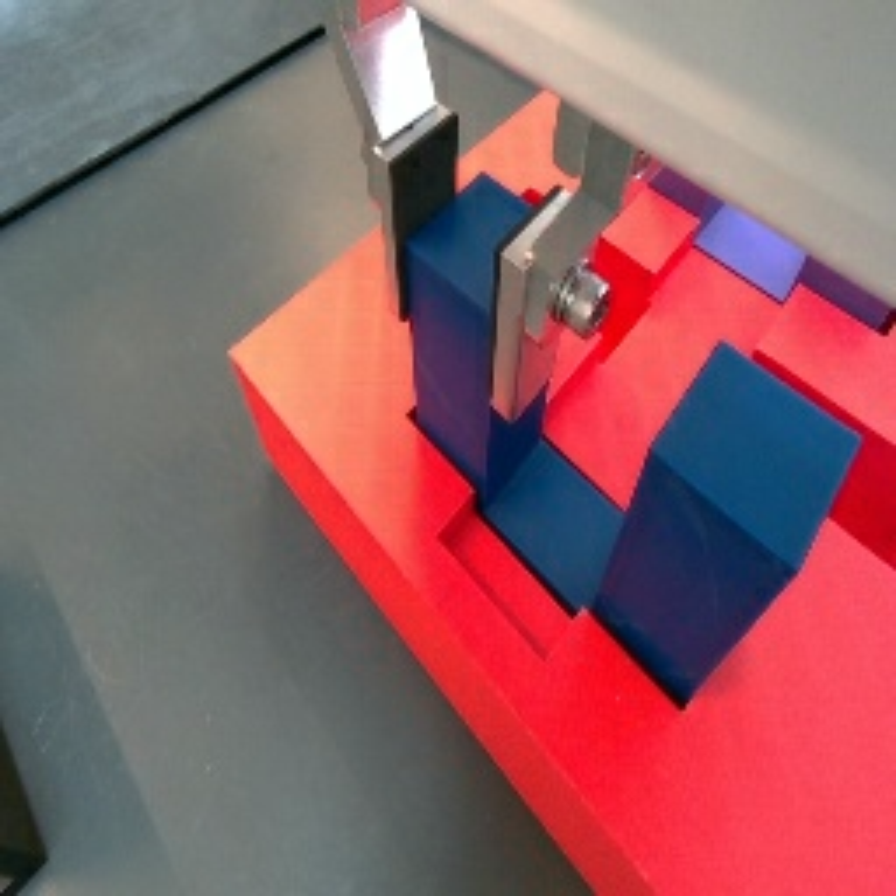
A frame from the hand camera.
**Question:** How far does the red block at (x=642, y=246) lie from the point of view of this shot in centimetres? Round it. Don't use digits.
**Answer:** twenty-two centimetres

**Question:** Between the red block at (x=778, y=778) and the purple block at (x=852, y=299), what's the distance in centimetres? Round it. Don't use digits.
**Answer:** fourteen centimetres

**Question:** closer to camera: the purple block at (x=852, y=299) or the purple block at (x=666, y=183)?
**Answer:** the purple block at (x=852, y=299)

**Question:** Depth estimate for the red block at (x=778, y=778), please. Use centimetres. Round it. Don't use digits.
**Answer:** thirteen centimetres

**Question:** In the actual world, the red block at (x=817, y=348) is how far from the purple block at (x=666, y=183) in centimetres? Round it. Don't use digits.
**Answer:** eight centimetres

